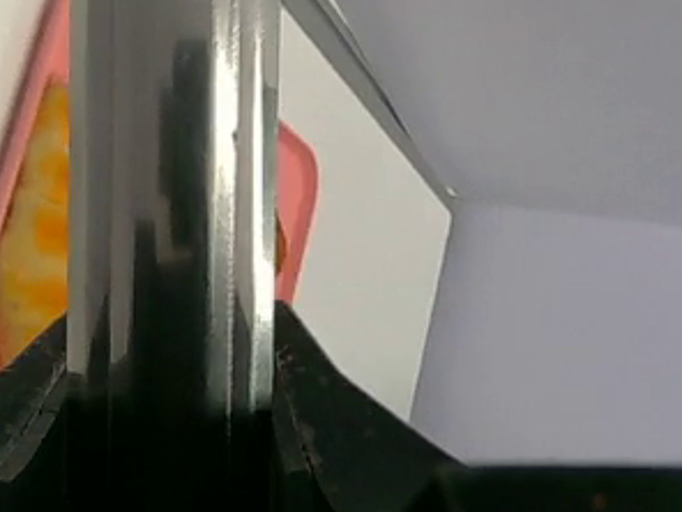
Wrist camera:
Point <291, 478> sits 0.08 m from the camera.
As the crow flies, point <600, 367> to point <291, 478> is 0.98 m.
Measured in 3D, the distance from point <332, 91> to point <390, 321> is 0.28 m.
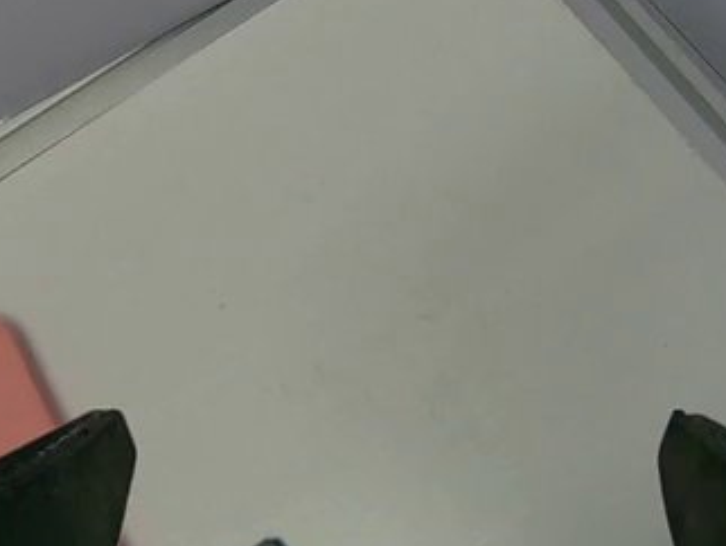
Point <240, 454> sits 0.49 m from the camera.
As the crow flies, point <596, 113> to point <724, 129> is 0.08 m.
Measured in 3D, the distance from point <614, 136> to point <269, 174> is 0.21 m.
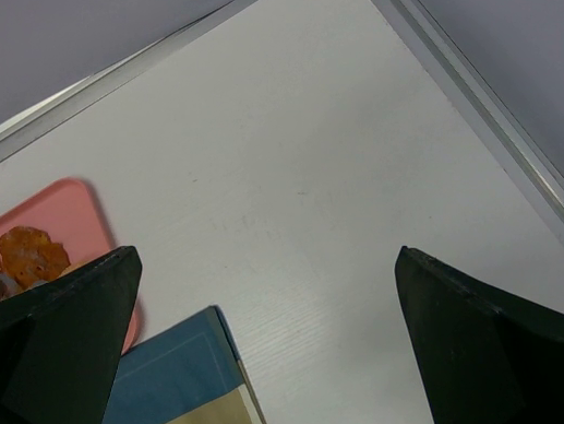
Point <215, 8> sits 0.54 m from the camera.
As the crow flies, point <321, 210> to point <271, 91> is 0.15 m.
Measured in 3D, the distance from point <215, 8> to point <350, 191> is 0.30 m.
